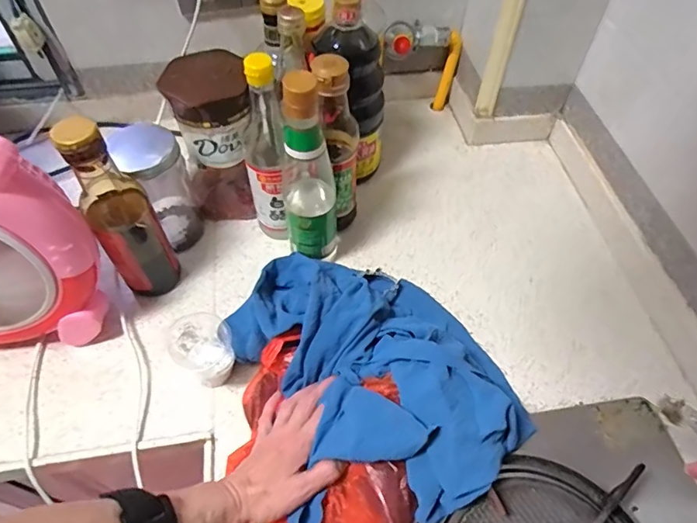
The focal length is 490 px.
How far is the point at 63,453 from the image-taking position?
50.8 cm

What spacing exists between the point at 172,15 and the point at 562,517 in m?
0.770

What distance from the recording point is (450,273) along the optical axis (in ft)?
2.123

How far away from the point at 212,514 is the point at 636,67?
2.227ft

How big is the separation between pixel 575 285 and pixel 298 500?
444 mm

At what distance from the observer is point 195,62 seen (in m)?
0.592

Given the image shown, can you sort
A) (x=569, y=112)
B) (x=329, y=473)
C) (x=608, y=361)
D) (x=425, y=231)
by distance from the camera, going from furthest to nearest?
(x=569, y=112), (x=425, y=231), (x=608, y=361), (x=329, y=473)

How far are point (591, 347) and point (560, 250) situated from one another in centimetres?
14.9

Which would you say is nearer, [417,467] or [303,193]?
[417,467]

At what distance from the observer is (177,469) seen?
501mm

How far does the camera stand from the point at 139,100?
0.791m

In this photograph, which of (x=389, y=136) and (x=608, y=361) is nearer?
(x=608, y=361)

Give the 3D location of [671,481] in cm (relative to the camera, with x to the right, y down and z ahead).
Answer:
(32.5, 22.1, 48.5)

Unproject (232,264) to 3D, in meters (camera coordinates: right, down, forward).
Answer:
(-0.153, 0.005, 0.644)

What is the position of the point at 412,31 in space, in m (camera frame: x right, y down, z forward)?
(0.098, -0.351, 0.741)

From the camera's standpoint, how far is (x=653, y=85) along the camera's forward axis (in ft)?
1.896

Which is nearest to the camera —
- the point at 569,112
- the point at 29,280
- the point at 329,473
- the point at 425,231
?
the point at 329,473

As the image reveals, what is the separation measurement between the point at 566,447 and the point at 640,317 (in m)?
0.210

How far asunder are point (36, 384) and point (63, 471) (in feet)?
0.369

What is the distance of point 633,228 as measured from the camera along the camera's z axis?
630mm

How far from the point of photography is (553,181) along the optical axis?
29.94 inches

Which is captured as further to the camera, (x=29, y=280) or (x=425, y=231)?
(x=425, y=231)

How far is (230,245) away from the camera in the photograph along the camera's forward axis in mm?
660
